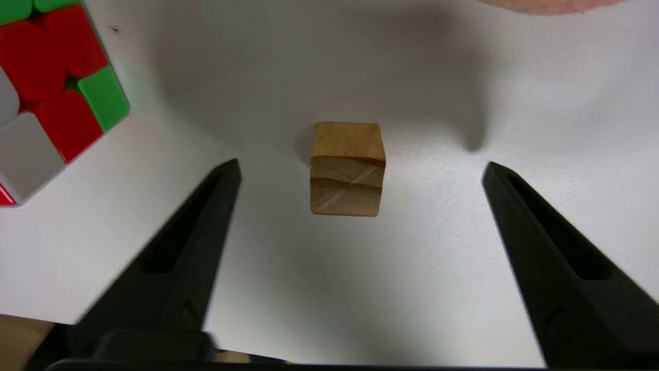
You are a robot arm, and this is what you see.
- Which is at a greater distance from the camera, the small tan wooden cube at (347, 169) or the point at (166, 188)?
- the point at (166, 188)
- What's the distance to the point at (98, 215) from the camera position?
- around 16.0 centimeters
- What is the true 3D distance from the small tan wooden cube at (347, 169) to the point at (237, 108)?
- around 5.4 centimeters
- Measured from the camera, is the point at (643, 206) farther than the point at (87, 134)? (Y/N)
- Y
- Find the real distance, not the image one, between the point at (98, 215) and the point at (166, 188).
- around 4.0 centimeters
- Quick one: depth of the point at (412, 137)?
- around 13.6 centimeters
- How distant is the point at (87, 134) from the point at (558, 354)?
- around 14.7 centimeters
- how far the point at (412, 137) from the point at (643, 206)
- around 11.8 centimeters
